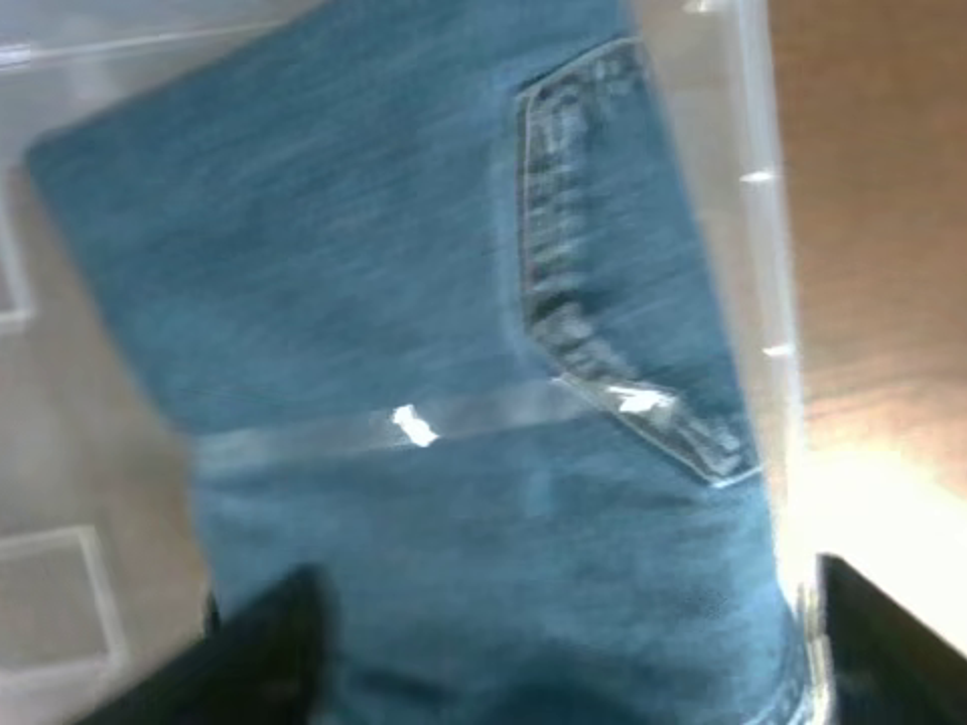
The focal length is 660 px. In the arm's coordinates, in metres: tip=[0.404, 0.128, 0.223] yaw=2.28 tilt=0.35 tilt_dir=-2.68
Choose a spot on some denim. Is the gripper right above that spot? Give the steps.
Denim: at (373, 218)
Spot straight below the gripper: (511, 440)
Offset right in the picture ≈ -0.041 m
Offset up in the picture ≈ 0.066 m
Picture right, in the arm's axes = (cos(yaw), sin(yaw)) = (cos(2.28), sin(2.28)) = (-0.651, 0.759)
Picture up, in the arm's axes = (-sin(yaw), cos(yaw)) = (-0.759, -0.651)
Move = offset right × picture right + offset up × picture up = -0.041 × (-0.651, 0.759) + 0.066 × (-0.759, -0.651) = (-0.023, -0.074) m
Goal = tip + move = (0.404, 0.128) + (-0.023, -0.074) = (0.381, 0.054) m
Distance to move = √((-0.023)² + (-0.074)²) = 0.077 m
Lined up (within 0.02 m)? 0.077 ≥ 0.02, so no
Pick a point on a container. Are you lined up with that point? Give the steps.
Container: at (47, 532)
Spot straight below the gripper: (511, 440)
Offset right in the picture ≈ -0.217 m
Offset up in the picture ≈ -0.068 m
Picture right, in the arm's axes = (cos(yaw), sin(yaw)) = (cos(2.28), sin(2.28)) = (-0.651, 0.759)
Picture up, in the arm's axes = (-sin(yaw), cos(yaw)) = (-0.759, -0.651)
Move = offset right × picture right + offset up × picture up = -0.217 × (-0.651, 0.759) + (-0.068) × (-0.759, -0.651) = (0.193, -0.120) m
Goal = tip + move = (0.404, 0.128) + (0.193, -0.120) = (0.597, 0.008) m
Distance to move = √(0.193² + (-0.120)²) = 0.227 m
Lined up (within 0.02 m)? 0.227 ≥ 0.02, so no
